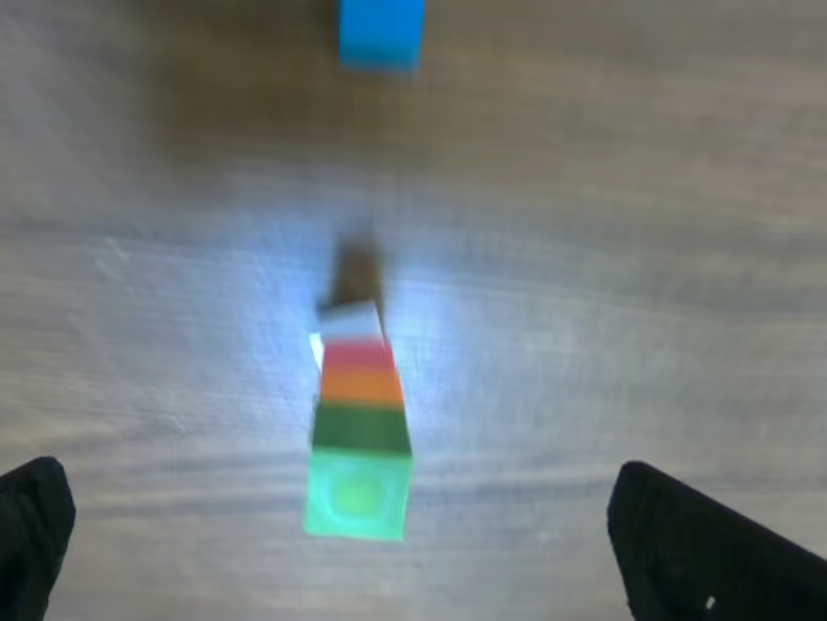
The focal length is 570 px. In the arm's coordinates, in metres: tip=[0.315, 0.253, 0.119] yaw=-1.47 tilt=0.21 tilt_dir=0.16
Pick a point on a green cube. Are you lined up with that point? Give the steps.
Green cube: pixel (360, 492)
Going straight down, the gripper lands at: (346, 298)
Gap right in the picture ≈ 0.005 m
Gap up in the picture ≈ -0.026 m
Picture right, in the arm's axes = (cos(yaw), sin(yaw)) = (cos(-1.47), sin(-1.47)) = (0.101, -0.995)
Picture up, in the arm's axes = (-sin(yaw), cos(yaw)) = (0.995, 0.101)
Move = gap right * picture right + gap up * picture up = 0.005 * (0.101, -0.995) + (-0.026) * (0.995, 0.101) = (-0.025, -0.008) m
New position = tip + move = (0.315, 0.253) + (-0.025, -0.008) = (0.290, 0.245) m
Distance to move = sqrt((-0.025)^2 + (-0.008)^2) = 0.026 m
Lined up (within 0.02 m)? 0.026 >= 0.02, so no
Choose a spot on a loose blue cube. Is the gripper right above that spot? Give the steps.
Loose blue cube: pixel (381, 28)
Going straight down, the gripper lands at: (346, 298)
Gap right in the picture ≈ 0.008 m
Gap up in the picture ≈ 0.093 m
Picture right, in the arm's axes = (cos(yaw), sin(yaw)) = (cos(-1.47), sin(-1.47)) = (0.101, -0.995)
Picture up, in the arm's axes = (-sin(yaw), cos(yaw)) = (0.995, 0.101)
Move = gap right * picture right + gap up * picture up = 0.008 * (0.101, -0.995) + 0.093 * (0.995, 0.101) = (0.093, 0.001) m
New position = tip + move = (0.315, 0.253) + (0.093, 0.001) = (0.408, 0.254) m
Distance to move = sqrt(0.093^2 + 0.001^2) = 0.093 m
Lined up (within 0.02 m)? 0.093 >= 0.02, so no
